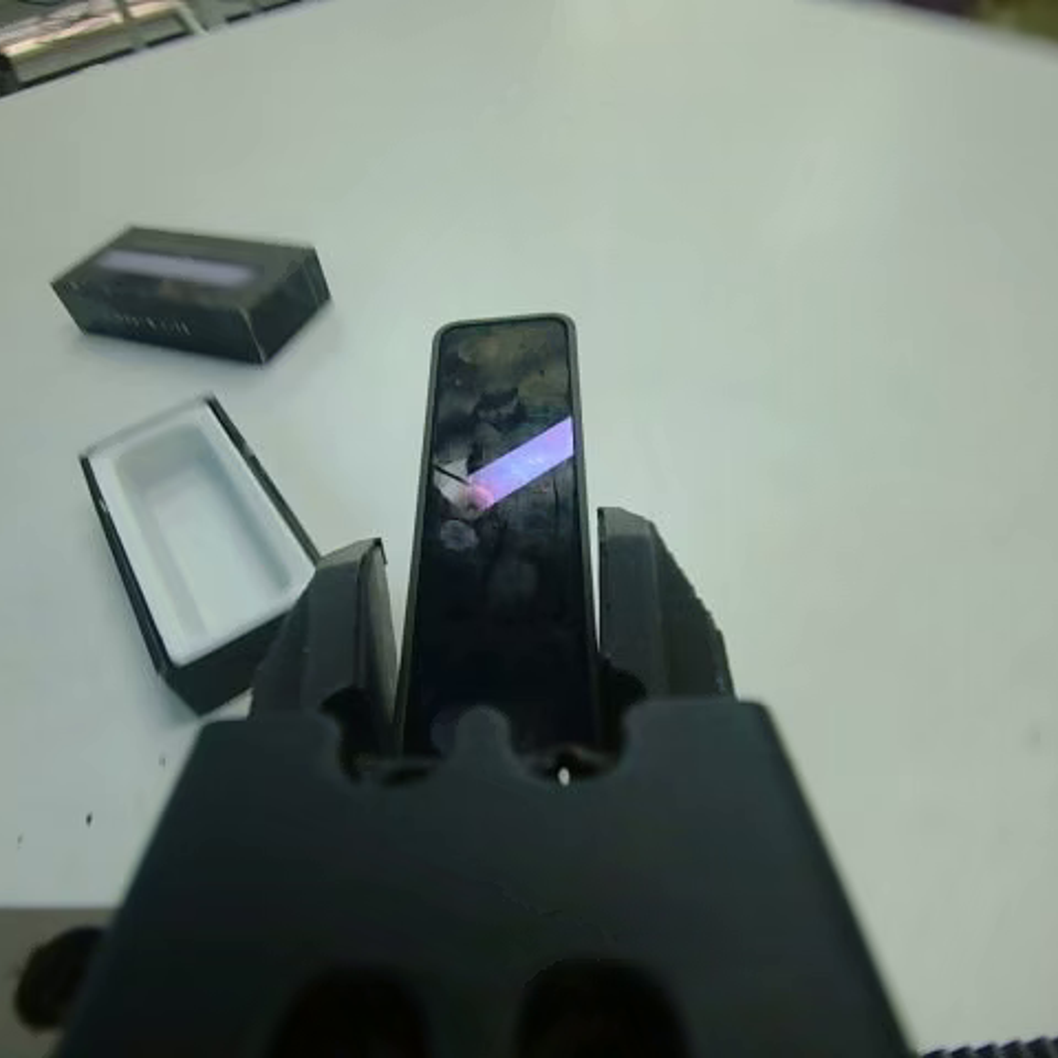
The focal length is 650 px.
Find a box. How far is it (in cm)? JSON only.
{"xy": [234, 298], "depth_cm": 26.3}
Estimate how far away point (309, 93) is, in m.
0.480
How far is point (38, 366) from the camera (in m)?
0.296
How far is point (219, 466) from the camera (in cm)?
21.3
